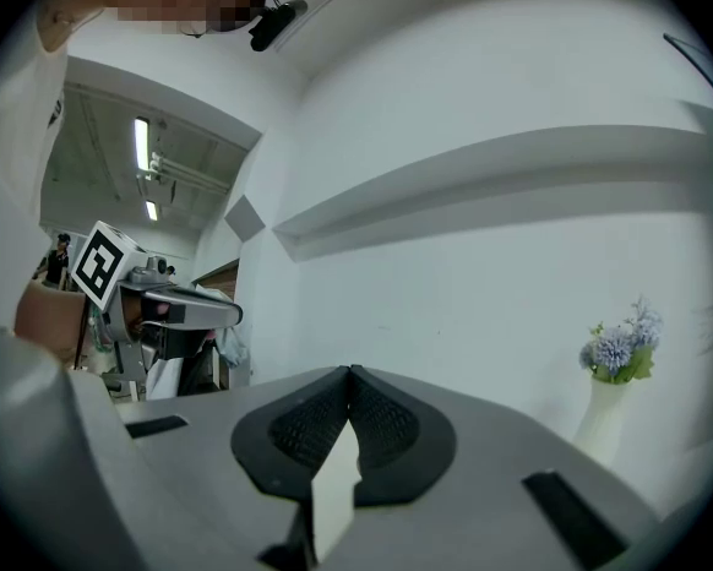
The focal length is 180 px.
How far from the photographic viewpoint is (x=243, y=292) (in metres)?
0.935

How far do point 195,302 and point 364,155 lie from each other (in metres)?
0.644

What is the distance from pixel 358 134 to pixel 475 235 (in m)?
0.574

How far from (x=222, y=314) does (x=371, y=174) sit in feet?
1.799

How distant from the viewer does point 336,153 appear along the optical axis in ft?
2.140

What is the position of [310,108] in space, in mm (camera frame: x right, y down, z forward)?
(-321, -1228, 956)

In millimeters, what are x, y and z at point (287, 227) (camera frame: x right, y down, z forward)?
(-353, -295, 882)

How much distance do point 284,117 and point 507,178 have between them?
1.466 m

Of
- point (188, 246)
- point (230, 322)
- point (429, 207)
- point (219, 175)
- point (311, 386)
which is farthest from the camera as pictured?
point (188, 246)

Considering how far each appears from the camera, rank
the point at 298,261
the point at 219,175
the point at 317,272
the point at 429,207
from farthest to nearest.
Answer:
1. the point at 219,175
2. the point at 298,261
3. the point at 317,272
4. the point at 429,207

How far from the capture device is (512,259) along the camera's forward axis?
403 mm

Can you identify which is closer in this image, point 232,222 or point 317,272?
point 317,272

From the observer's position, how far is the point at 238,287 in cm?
100.7

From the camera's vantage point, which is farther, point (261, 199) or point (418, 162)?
point (261, 199)

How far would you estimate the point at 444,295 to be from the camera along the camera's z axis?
20.04 inches

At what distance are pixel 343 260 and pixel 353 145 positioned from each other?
18.19 inches

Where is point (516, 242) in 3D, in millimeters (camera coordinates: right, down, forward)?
(431, -113, 400)

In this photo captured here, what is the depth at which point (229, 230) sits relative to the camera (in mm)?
1659

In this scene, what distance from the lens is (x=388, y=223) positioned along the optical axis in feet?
2.144

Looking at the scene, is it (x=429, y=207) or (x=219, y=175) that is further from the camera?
(x=219, y=175)

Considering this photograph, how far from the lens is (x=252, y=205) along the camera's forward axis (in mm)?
816

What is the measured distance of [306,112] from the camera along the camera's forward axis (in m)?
0.973

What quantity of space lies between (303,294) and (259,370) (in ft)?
1.445
